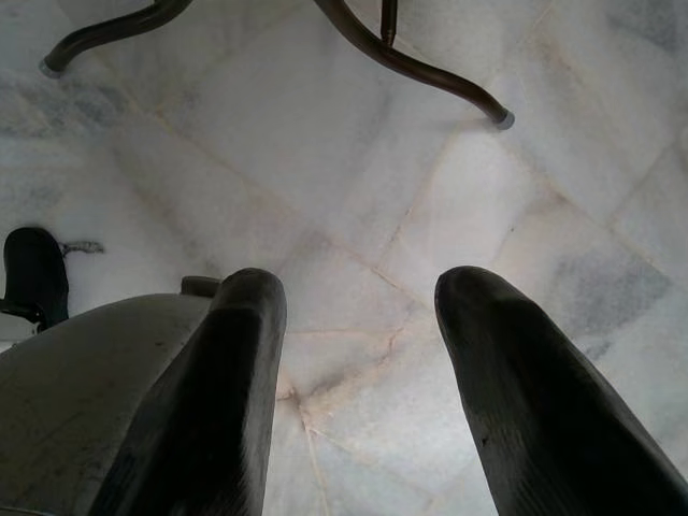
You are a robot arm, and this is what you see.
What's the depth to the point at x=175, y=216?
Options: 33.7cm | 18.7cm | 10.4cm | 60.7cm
60.7cm
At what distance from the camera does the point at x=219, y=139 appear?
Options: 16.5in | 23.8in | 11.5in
23.8in
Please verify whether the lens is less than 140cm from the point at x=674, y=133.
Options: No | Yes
Yes
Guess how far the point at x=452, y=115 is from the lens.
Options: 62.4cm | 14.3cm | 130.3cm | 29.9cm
62.4cm
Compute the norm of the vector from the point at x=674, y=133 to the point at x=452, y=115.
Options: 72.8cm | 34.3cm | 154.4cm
34.3cm
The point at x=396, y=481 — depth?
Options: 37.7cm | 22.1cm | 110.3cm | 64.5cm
64.5cm
